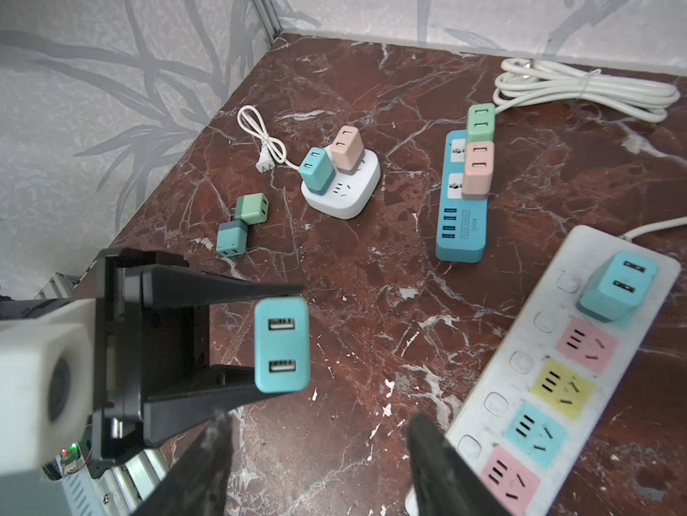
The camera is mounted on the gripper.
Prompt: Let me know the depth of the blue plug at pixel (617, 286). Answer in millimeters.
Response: approx. 243 millimeters

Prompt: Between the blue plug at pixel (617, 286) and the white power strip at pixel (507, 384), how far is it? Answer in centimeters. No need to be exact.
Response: approx. 11 centimeters

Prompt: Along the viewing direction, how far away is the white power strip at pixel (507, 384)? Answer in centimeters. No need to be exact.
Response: approx. 27 centimeters

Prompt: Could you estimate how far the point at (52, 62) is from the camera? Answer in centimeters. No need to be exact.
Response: approx. 45 centimeters

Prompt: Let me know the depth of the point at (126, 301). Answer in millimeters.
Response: approx. 135 millimeters

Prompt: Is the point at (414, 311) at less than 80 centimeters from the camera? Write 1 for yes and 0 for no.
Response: 1

